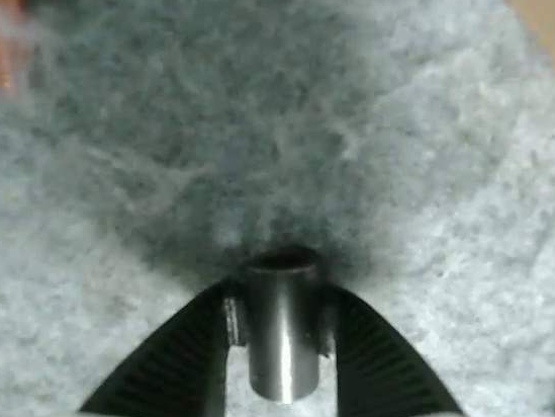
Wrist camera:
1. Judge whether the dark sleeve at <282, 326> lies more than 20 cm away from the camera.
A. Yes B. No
B
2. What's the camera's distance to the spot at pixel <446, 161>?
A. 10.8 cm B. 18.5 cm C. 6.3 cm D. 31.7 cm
A
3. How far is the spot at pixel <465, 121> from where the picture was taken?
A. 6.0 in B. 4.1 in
B
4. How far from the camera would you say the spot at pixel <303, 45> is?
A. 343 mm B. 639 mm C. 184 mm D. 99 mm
D
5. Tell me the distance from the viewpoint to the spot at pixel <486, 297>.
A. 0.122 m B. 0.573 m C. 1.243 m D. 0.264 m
A
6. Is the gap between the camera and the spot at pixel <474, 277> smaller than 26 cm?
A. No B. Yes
B
